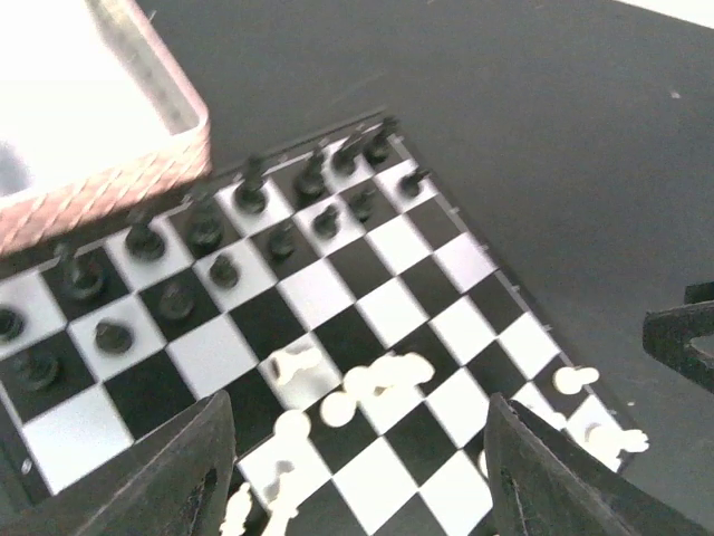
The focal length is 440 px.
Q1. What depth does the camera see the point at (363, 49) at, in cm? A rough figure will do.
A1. 35 cm

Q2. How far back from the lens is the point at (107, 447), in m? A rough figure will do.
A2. 0.19 m

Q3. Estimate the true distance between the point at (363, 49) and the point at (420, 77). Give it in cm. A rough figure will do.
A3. 5 cm

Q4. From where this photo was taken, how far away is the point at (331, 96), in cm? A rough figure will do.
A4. 32 cm

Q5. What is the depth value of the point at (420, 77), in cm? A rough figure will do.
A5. 36 cm

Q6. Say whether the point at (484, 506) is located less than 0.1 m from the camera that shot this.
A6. No

